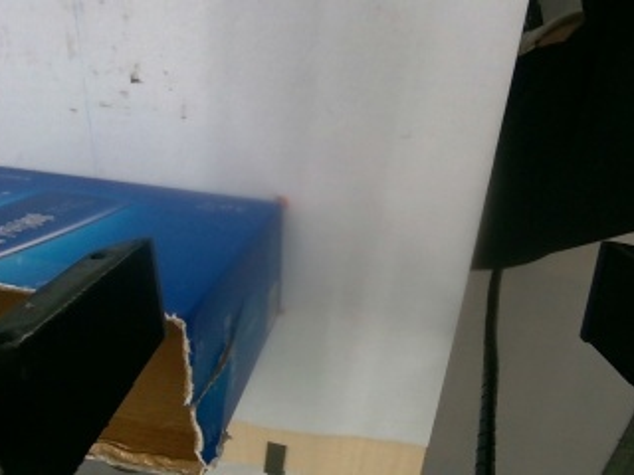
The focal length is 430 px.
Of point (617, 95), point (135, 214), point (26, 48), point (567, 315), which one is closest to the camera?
point (135, 214)

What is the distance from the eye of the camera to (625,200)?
0.380 m

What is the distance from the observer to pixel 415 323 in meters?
0.346

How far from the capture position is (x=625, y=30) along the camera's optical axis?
1.156 ft

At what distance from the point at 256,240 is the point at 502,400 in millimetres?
1120

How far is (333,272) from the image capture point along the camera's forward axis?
0.341 m

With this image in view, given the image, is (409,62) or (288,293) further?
(288,293)

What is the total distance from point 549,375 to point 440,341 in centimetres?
93.4

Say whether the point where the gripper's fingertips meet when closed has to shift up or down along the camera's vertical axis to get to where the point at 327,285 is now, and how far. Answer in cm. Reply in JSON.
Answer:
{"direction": "down", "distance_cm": 3.1}

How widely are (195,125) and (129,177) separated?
0.071m

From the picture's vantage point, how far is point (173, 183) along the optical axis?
0.335 meters

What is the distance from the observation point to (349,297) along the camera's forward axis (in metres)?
0.348

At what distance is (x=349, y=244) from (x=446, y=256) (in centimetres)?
7.4

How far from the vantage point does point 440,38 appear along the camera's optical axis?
26.8 cm

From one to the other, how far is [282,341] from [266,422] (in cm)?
9.9

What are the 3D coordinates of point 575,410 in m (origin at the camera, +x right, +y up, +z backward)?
(0.688, -0.461, -1.115)

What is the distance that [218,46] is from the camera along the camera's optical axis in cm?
29.3

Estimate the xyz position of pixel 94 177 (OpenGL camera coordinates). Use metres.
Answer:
(-0.177, 0.048, -0.345)

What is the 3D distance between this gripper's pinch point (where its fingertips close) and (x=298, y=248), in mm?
227

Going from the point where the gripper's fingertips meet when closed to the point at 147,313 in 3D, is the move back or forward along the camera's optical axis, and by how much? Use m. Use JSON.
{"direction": "back", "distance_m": 0.022}

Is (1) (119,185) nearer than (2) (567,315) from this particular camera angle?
Yes

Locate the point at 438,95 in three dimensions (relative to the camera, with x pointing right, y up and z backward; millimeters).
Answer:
(80, 93, -281)

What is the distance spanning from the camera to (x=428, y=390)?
369mm

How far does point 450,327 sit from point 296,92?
0.709 ft

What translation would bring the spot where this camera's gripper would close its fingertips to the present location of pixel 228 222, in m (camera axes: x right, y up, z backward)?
(-0.070, 0.017, -0.166)

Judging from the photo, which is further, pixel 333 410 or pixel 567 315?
pixel 567 315

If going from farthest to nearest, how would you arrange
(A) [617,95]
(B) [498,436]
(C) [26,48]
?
(B) [498,436] → (A) [617,95] → (C) [26,48]
